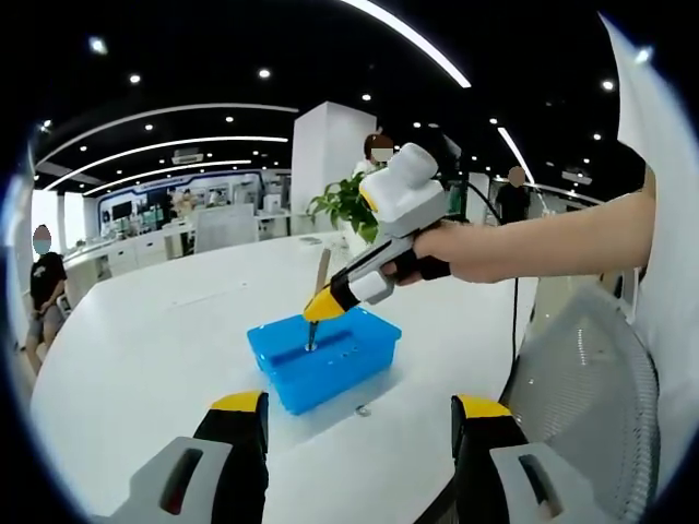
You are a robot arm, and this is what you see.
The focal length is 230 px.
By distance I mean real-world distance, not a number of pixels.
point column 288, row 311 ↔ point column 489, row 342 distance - 38.1 cm
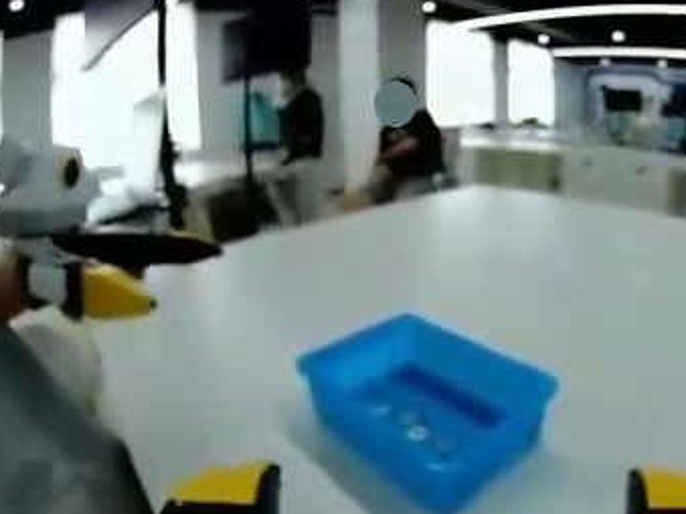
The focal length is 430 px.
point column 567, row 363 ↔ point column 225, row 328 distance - 39.6 cm
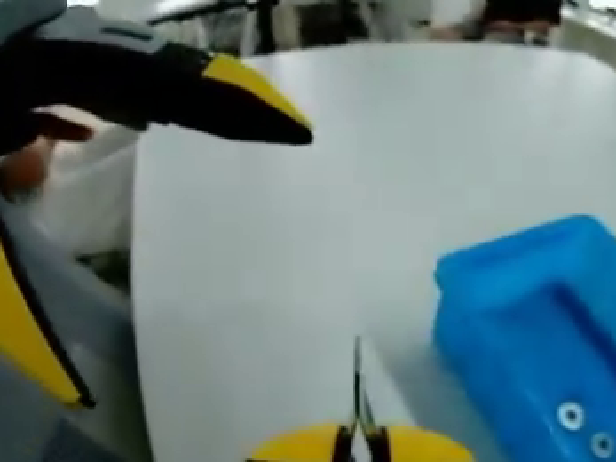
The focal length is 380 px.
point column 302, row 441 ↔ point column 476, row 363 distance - 10.1 cm
